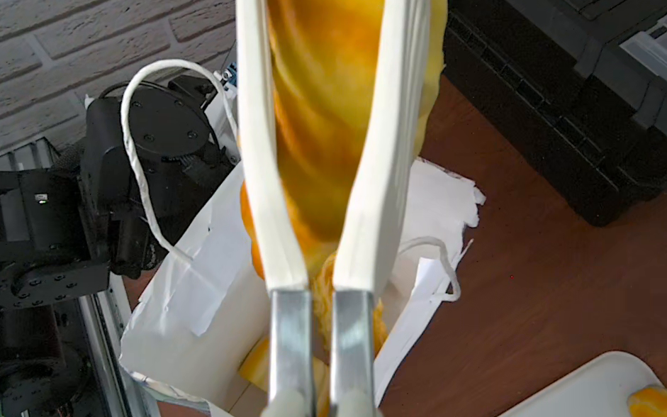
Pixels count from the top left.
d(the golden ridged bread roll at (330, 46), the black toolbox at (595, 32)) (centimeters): 43.3
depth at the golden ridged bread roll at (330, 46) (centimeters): 11.6
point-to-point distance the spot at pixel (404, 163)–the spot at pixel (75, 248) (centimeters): 27.6
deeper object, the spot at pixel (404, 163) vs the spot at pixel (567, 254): spot at pixel (567, 254)
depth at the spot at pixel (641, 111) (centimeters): 42.9
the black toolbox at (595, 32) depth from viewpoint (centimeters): 45.2
